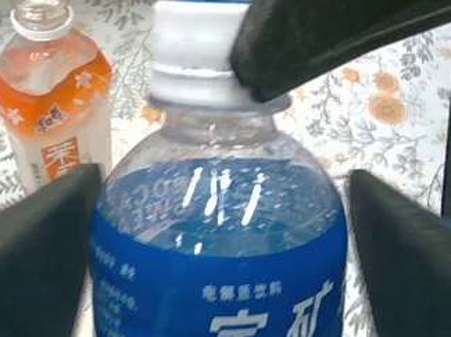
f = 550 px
Comparing the blue-labelled bottle at (x=218, y=232) with the orange-liquid bottle at (x=52, y=81), the object closer to the gripper's fingertips is the blue-labelled bottle.
Since the white cap at (x=193, y=31) won't move, the orange-liquid bottle at (x=52, y=81) must go to the right in the image to meet it.
the depth move for the white cap at (x=193, y=31) to reach the orange-liquid bottle at (x=52, y=81), relative to the camera, is farther
The white cap at (x=193, y=31) is the target; the vertical direction the blue-labelled bottle at (x=218, y=232) needs to travel in the image is up.
